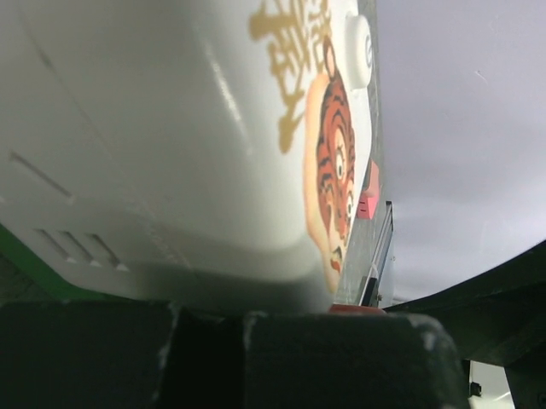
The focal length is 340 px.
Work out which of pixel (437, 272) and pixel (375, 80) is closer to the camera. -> pixel (375, 80)
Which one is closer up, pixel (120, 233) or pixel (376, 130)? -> pixel (120, 233)
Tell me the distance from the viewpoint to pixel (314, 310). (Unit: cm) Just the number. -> 7.2
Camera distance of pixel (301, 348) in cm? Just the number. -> 3.1
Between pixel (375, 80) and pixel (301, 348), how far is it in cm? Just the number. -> 50.6
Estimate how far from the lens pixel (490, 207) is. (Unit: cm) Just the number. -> 58.7
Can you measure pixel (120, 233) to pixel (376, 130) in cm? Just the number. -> 50.3
